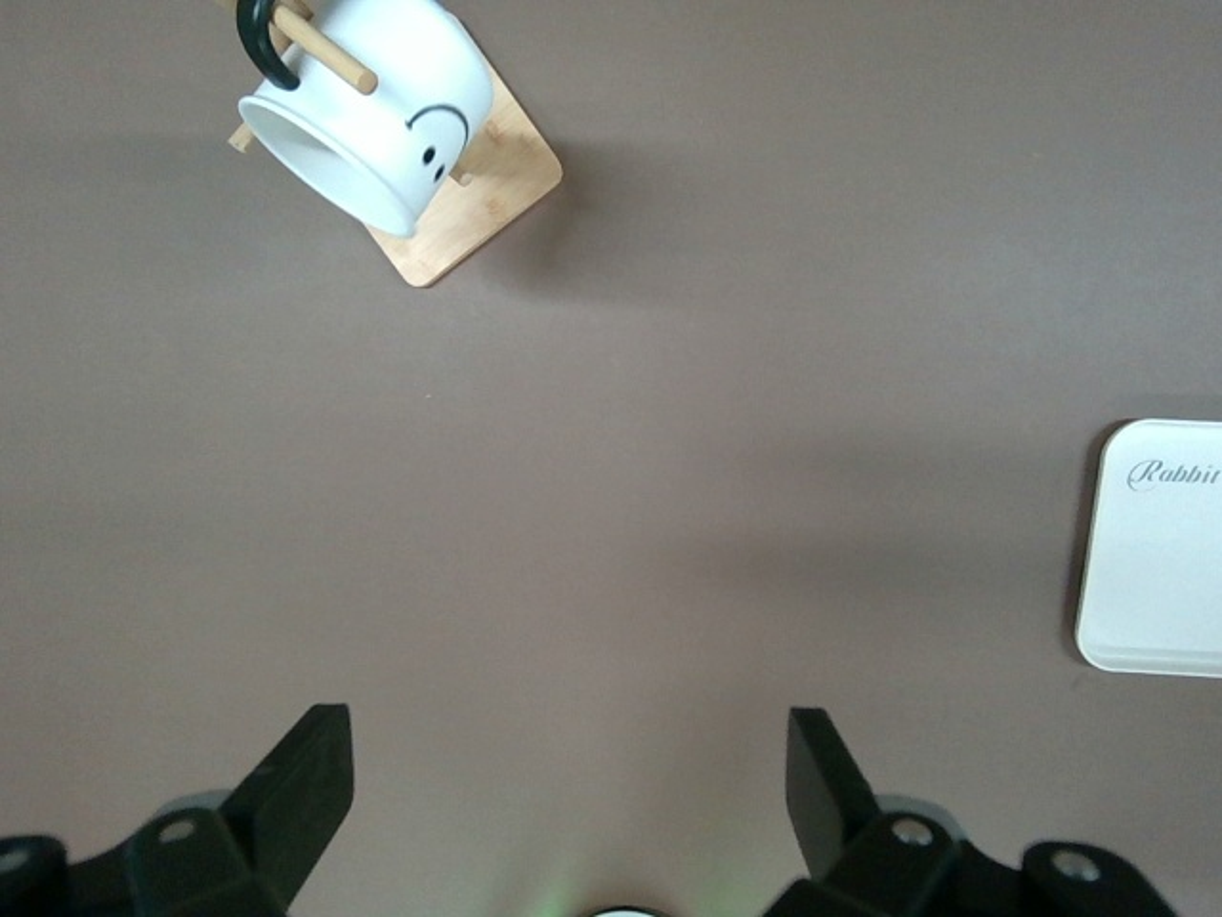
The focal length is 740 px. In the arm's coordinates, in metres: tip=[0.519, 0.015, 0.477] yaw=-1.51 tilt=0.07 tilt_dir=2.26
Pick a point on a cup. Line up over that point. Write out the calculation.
Cup: pixel (379, 151)
Going straight down, the gripper lands at: (636, 466)
Gap right in the image ≈ -0.104 m
Gap up in the image ≈ 0.185 m
Image right, in the arm's axes = (cos(yaw), sin(yaw)) = (cos(-1.51), sin(-1.51)) = (0.061, -0.998)
Image up, in the arm's axes = (-sin(yaw), cos(yaw)) = (0.998, 0.061)
Move = gap right * image right + gap up * image up = -0.104 * (0.061, -0.998) + 0.185 * (0.998, 0.061) = (0.178, 0.115) m
Goal = tip + move = (0.519, 0.015) + (0.178, 0.115) = (0.697, 0.130) m
Distance to move = sqrt(0.178^2 + 0.115^2) = 0.212 m
Already lined up (within 0.02 m)? 0.212 >= 0.02, so no
